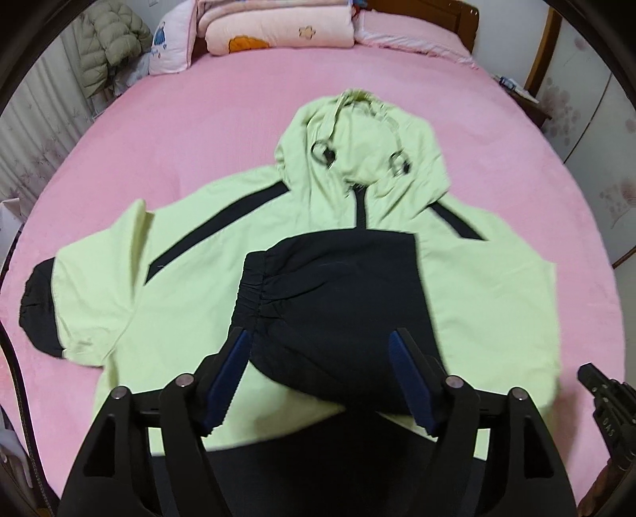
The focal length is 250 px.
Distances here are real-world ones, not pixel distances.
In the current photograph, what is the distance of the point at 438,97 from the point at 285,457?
768mm

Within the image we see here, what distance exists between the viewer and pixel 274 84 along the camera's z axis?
472 mm

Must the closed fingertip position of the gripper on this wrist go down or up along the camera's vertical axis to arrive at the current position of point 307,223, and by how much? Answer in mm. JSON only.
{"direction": "up", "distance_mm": 86}

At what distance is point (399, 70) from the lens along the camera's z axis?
55.3cm

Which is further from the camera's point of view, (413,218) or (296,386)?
(413,218)

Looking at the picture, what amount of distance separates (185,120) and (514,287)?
2.169 feet

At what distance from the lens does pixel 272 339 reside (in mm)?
205

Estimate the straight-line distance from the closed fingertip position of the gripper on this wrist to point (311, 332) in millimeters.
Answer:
74

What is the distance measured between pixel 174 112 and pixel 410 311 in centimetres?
66.0

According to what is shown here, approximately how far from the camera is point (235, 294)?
0.746 ft

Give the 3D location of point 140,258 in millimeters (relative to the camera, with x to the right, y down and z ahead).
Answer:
(-215, -15, 244)

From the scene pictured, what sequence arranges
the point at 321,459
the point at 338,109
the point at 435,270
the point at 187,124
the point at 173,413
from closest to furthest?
1. the point at 173,413
2. the point at 321,459
3. the point at 435,270
4. the point at 338,109
5. the point at 187,124

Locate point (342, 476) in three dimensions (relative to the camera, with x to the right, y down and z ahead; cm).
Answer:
(2.2, 17.3, 15.2)

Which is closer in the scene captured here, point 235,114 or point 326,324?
point 326,324

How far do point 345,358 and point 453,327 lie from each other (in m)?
0.116

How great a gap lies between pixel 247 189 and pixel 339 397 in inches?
9.88

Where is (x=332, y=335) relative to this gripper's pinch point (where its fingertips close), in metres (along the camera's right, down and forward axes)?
(0.014, 0.020, 0.071)

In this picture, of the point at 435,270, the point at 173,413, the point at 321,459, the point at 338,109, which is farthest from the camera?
the point at 338,109

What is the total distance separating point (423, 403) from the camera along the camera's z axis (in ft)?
0.222

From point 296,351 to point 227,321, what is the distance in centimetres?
7.0

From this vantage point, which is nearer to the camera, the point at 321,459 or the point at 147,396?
the point at 147,396

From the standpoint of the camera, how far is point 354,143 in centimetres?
30.4

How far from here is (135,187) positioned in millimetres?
323

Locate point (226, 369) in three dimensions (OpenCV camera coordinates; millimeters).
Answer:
(-32, 36, 80)

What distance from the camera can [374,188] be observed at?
0.279 metres

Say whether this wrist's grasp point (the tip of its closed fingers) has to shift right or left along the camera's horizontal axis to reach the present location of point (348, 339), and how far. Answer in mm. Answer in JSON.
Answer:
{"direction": "right", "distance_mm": 27}

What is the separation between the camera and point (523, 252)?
25.0 centimetres
